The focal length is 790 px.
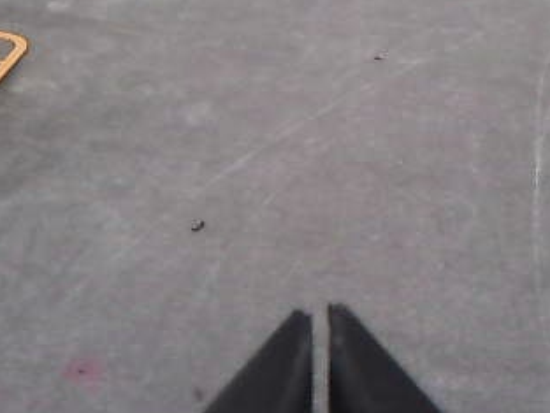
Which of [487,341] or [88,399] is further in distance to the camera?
[487,341]

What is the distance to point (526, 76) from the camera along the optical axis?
44.6 centimetres

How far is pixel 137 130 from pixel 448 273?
0.155 m

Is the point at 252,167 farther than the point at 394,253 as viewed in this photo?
Yes

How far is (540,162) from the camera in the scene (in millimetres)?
376

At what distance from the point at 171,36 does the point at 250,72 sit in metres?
0.057

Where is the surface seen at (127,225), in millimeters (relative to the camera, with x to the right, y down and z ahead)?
(-57, 7, 314)

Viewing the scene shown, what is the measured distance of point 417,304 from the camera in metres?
0.294

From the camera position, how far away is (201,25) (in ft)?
1.503

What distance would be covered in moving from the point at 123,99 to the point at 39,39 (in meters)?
0.075

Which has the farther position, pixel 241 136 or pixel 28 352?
pixel 241 136

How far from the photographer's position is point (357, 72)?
0.431 m

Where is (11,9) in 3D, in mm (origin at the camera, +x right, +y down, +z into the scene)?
(-148, -111, 449)

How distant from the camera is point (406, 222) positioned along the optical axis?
13.05 inches

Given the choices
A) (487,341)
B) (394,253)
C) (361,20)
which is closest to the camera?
(487,341)

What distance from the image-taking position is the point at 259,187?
0.341 m

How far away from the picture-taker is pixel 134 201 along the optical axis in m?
0.326

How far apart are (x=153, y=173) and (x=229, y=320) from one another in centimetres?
9.0

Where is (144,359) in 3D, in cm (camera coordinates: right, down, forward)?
(-4.2, 4.9, 26.4)

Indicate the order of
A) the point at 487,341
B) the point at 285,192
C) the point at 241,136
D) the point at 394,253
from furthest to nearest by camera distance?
the point at 241,136 > the point at 285,192 > the point at 394,253 > the point at 487,341

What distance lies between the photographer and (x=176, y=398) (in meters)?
0.253

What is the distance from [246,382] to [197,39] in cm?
36.5

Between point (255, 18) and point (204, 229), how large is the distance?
19.9 cm
